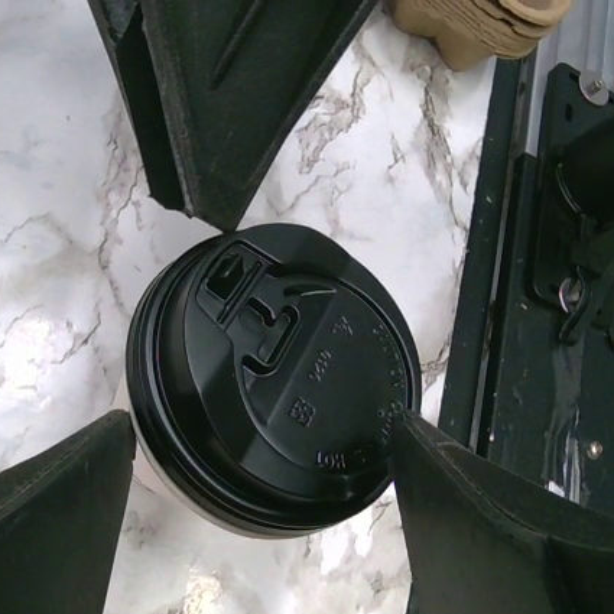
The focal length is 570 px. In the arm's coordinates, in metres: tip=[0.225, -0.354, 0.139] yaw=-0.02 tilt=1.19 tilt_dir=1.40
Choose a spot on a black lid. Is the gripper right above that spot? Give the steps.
Black lid: at (272, 360)
Going straight down, the gripper lands at: (259, 424)
Gap right in the picture ≈ 0.000 m
Gap up in the picture ≈ 0.015 m
Picture right, in the arm's axes = (cos(yaw), sin(yaw)) = (cos(-0.02), sin(-0.02)) = (1.000, -0.020)
Picture up, in the arm's axes = (-sin(yaw), cos(yaw)) = (0.020, 1.000)
Move = gap right × picture right + gap up × picture up = 0.000 × (1.000, -0.020) + 0.015 × (0.020, 1.000) = (0.000, 0.015) m
Goal = tip + move = (0.225, -0.354) + (0.000, 0.015) = (0.225, -0.339) m
Distance to move = √(0.000² + 0.015²) = 0.015 m
Lined up (within 0.02 m)? 0.015 < 0.02, so yes
